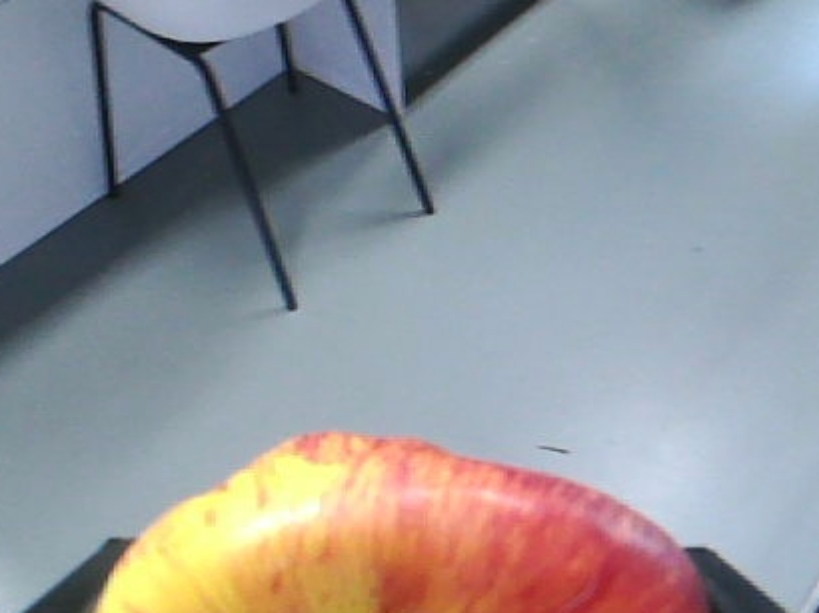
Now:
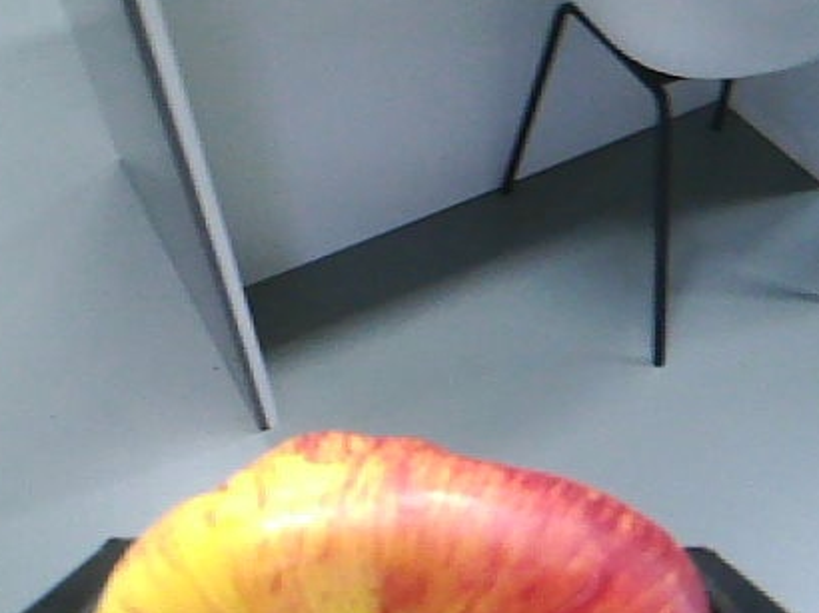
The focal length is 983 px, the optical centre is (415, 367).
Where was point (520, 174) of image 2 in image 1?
[122, 176]
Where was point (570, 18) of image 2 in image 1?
[102, 16]
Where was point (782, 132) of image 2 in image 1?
[347, 81]
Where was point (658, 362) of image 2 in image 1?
[291, 307]
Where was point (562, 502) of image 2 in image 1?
moved
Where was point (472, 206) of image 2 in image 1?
[84, 217]
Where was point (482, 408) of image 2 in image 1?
[141, 397]
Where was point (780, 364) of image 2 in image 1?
[394, 277]
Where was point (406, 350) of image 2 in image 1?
[52, 368]
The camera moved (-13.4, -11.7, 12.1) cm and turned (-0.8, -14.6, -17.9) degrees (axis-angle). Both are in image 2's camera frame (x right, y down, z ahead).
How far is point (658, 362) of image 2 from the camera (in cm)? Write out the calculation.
In image 1: (291, 307)
Lens distortion: small
Corrected for the turn = (291, 307) rotated by (0.8, 14.6, 17.9) degrees = (566, 297)
Disparity in x = 566 - 658 = -92 px
Pixels from centre = 566 - 415 = 151 px
Depth = (focal length × move right - pixels from centre × move ahead) / disparity = (983 × (-13.4) - 151 × 12.1) / (-92) = (-13172.2 - 1827.1) / (-92) = -14999.3 / (-92) = 163.0 cm
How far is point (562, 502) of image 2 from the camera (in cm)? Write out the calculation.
In image 1: it moved, so can't triangulate
Estimated depth ≈ 9.7 cm
